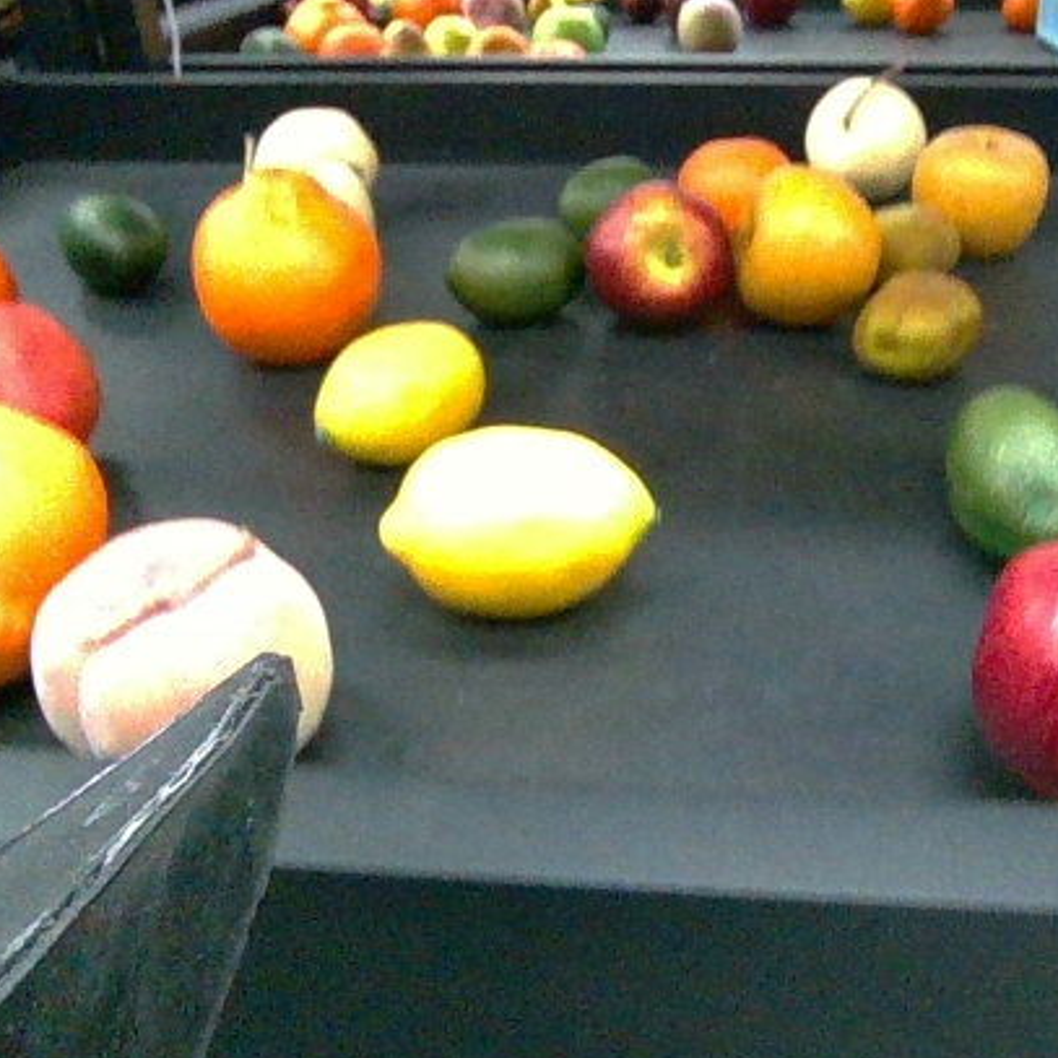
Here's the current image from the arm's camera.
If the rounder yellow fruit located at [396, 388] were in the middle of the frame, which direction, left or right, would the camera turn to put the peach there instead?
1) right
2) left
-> 2)
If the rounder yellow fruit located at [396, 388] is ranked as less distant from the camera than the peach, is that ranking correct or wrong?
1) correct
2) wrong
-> 2)
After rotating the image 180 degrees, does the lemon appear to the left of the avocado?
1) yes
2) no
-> 2)
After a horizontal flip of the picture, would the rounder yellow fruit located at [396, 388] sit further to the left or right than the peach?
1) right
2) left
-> 2)
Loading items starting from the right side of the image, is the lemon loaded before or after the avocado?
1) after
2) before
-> 1)
